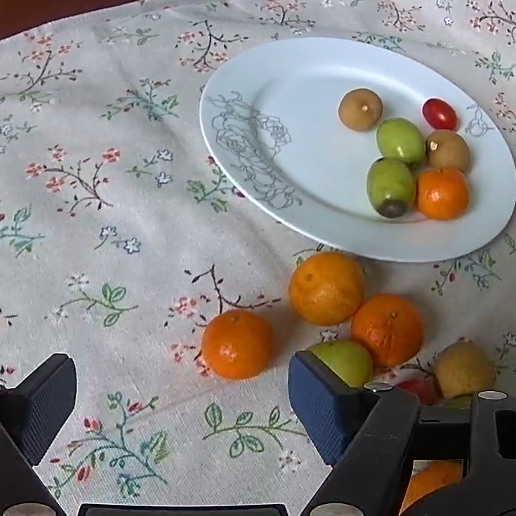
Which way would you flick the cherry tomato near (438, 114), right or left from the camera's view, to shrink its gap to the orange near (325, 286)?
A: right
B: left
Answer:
B
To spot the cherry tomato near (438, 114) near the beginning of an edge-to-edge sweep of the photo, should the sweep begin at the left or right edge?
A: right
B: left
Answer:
A
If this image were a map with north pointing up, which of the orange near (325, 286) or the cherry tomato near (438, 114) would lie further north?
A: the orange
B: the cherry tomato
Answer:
B
